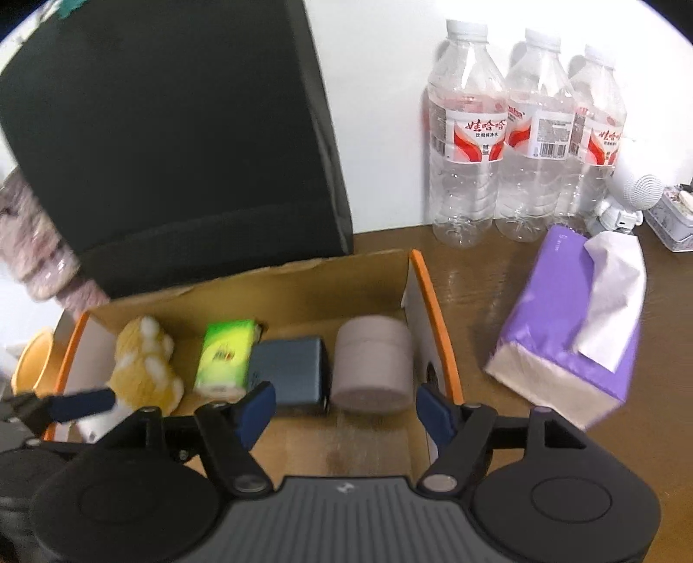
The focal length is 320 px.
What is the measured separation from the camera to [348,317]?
282 mm

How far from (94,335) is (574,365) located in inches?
16.14

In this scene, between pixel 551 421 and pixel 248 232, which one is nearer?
pixel 551 421

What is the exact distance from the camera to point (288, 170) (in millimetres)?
174

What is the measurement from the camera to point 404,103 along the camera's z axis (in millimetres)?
241

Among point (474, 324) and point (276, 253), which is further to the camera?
point (474, 324)

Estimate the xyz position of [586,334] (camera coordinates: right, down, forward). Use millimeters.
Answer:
(138, 13, 148)

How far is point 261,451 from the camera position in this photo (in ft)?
0.73

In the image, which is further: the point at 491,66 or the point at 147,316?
the point at 147,316

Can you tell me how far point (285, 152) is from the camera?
0.16m

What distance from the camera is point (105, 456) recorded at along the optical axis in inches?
2.09

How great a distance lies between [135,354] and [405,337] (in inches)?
8.52

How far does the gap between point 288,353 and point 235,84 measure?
183mm

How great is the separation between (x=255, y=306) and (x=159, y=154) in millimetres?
146

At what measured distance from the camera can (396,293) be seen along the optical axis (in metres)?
0.26

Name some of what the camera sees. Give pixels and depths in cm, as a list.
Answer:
- brown wooden counter (485, 286): 28.3 cm
- large black upright panel (173, 130): 14.5 cm

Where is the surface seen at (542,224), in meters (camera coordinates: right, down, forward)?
(0.228, -0.103, 0.317)

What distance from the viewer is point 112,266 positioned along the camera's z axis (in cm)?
23.2
